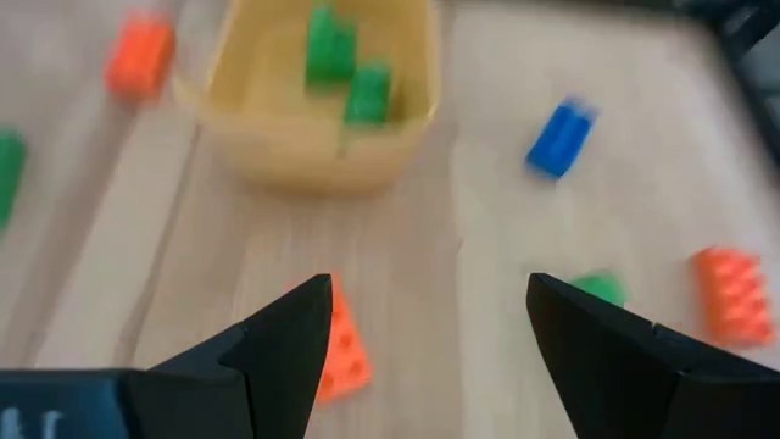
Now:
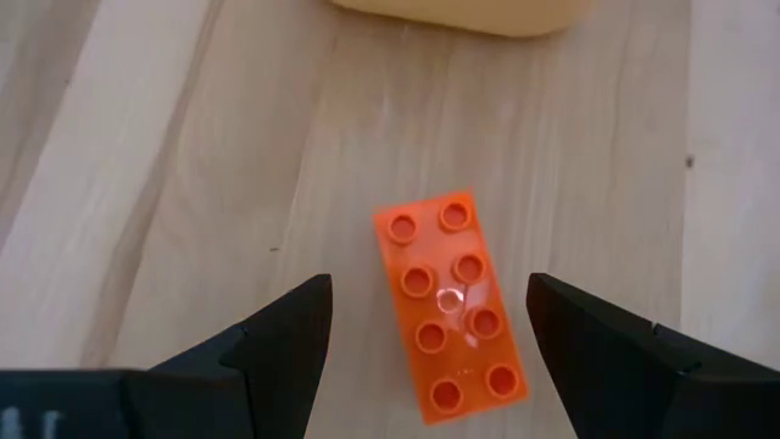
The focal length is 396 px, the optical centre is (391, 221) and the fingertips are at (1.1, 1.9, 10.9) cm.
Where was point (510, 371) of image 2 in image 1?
[359, 363]
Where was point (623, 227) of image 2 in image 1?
[425, 289]
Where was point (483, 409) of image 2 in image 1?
[346, 385]
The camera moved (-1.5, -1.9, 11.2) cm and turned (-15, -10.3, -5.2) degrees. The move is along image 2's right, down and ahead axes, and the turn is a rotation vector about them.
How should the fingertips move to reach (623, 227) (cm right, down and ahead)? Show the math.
In image 1: (425, 289)
Lens distortion: small
With the camera's turn undone = (425, 289) rotated by (15, 10.3, 5.2) degrees = (496, 191)
Disparity in x = 496 − 623 = -127 px
Pixels from centre = 496 − 391 = 105 px
Depth = (focal length × move right − pixels from centre × move ahead) / disparity = (396 × (-1.5) − 105 × 11.2) / (-127) = (-594 − 1176) / (-127) = -1770 / (-127) = 13.9 cm
Right of the camera = (x − centre x) × depth / focal length = (623 − 391) × 13.9 / 396 = 8.1 cm
Down from the camera = (y − centre y) × depth / focal length = (227 − 221) × 13.9 / 396 = 0.2 cm
Offset = (right, down, depth) − fingertips = (8.1, 0.2, 13.9) − (1.1, 1.9, 10.9) = (7.0, -1.7, 3.0) cm
Between the fingers? no
